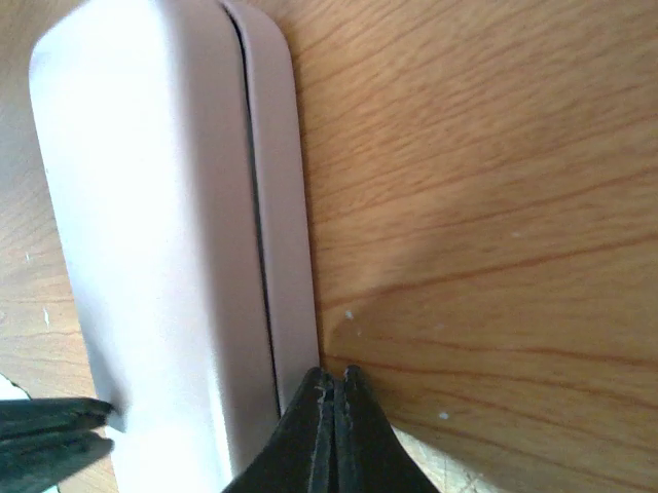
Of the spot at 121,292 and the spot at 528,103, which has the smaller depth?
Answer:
the spot at 528,103
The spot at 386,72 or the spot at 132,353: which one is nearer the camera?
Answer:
the spot at 386,72
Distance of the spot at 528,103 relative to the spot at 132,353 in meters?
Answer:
about 0.097 m
